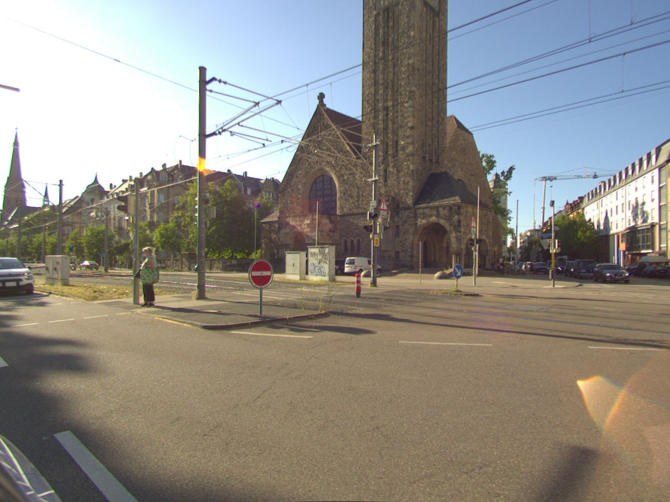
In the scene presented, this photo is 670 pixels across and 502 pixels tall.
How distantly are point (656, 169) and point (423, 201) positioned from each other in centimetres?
4398

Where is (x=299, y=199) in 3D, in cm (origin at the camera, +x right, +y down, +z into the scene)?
(-465, -665, 5516)

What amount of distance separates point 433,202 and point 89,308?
113ft

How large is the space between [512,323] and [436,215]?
33.1 m

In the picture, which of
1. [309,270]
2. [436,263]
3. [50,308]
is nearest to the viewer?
[50,308]

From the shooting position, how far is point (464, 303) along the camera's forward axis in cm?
1291

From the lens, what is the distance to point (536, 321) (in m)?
9.03

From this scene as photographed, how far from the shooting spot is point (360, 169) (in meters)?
47.9

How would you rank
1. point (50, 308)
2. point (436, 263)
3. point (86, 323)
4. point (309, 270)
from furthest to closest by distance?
point (436, 263), point (309, 270), point (50, 308), point (86, 323)

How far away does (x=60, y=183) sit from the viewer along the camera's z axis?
3361 centimetres

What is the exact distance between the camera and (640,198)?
67636 mm

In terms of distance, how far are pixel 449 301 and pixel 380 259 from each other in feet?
103

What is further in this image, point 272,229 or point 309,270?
point 272,229

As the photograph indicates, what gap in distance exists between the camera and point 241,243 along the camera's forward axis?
57748 millimetres

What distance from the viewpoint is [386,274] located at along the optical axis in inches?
1600

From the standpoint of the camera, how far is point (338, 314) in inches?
409

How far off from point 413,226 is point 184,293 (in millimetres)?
29493

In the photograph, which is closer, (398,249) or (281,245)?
(398,249)

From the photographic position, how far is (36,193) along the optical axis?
106 feet

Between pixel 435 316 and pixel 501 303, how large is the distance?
4.23 m

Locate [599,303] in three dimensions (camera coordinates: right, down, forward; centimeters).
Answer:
(870, 169, 1359)

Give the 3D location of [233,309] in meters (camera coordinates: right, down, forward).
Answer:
(-2.64, 1.47, 10.90)

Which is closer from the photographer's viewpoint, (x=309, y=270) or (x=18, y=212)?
(x=309, y=270)
